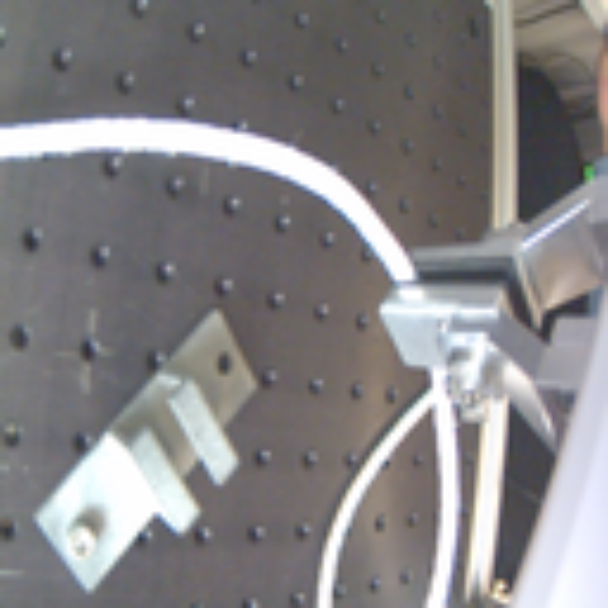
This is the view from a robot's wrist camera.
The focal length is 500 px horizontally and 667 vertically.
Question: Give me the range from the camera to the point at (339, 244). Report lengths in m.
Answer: 0.242m

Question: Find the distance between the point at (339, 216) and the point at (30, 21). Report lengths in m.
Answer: 0.154m

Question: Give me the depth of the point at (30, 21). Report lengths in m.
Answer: 0.157m

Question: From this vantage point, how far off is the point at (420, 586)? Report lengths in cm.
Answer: 27.8cm

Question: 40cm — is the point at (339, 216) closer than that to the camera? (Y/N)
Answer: Y

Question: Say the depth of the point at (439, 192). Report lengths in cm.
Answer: 29.0cm

